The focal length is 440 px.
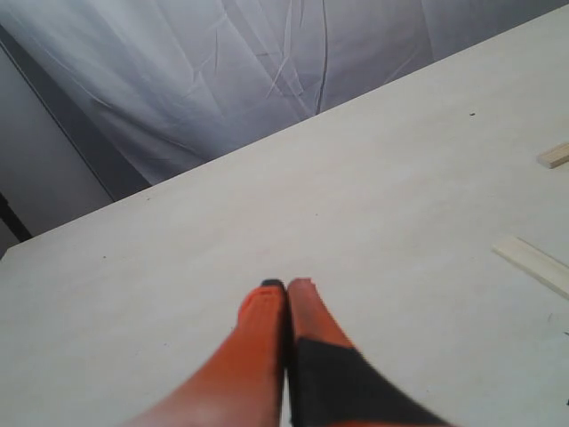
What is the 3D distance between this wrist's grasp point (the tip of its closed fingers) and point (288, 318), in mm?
23

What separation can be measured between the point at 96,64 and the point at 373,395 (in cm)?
85.3

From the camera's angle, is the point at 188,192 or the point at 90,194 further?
the point at 90,194

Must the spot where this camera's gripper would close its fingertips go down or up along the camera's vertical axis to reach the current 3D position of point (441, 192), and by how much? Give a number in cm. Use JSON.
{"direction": "up", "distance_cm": 3.3}

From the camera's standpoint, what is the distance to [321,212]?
466 millimetres

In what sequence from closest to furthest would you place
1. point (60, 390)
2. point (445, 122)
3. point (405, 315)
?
1. point (405, 315)
2. point (60, 390)
3. point (445, 122)

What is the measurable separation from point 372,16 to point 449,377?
0.650 m

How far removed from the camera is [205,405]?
63 millimetres

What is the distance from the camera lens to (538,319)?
0.280 m

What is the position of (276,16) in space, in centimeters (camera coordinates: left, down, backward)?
(1.0, -30.1, -74.7)

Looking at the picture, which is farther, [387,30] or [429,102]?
[387,30]

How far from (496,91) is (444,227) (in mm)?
254

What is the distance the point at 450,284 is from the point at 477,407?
0.095m

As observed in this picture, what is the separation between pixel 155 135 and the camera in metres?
0.907

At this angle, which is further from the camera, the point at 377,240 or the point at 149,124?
the point at 149,124

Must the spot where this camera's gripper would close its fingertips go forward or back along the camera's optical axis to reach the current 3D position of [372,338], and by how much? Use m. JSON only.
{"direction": "forward", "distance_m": 0.196}

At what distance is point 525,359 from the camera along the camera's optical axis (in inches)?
10.36

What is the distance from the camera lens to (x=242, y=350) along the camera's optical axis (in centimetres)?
8.0

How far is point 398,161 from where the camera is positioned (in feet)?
1.610

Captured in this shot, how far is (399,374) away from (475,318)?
6.5cm

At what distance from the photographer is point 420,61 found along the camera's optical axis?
2.692 feet

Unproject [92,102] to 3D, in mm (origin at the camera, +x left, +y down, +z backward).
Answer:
(372, -178, -863)

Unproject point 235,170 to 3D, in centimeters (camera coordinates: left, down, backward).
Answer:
(7.0, -3.4, -63.6)

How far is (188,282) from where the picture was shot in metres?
0.455

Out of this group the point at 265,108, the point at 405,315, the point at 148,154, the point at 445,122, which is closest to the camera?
the point at 405,315

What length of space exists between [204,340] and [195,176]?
33.9cm

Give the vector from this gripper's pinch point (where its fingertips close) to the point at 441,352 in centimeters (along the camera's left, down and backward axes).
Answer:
(-10.1, 7.1, -16.7)
